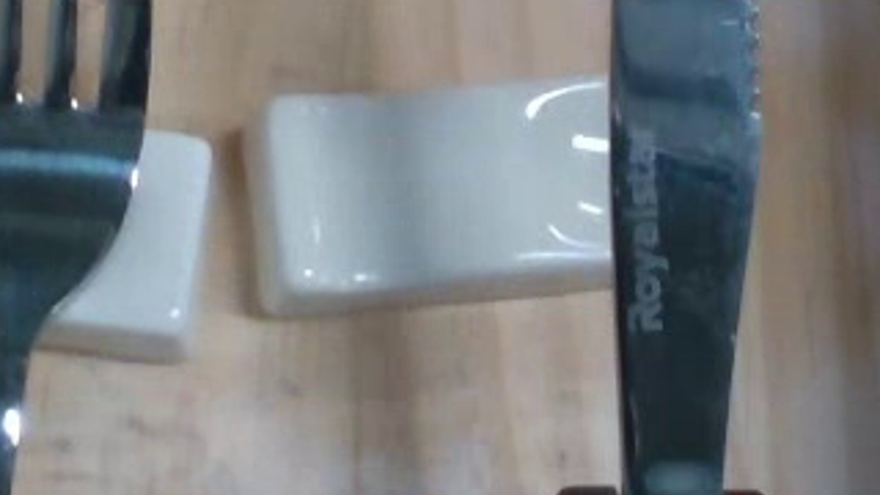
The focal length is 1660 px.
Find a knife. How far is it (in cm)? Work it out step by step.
Pixel: (683, 141)
Endpoints: (611, 121), (760, 121)
Span in pixels = 760 - 611 = 149 px
Physical span ≈ 1.4 cm
Depth = focal length × physical span / span in pixels = 1660 × 1.4 / 149 = 15.6 cm
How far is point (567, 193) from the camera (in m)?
0.252
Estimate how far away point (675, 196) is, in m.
0.166
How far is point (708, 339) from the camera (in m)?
0.169
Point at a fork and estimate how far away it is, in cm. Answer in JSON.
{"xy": [23, 188], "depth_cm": 23.1}
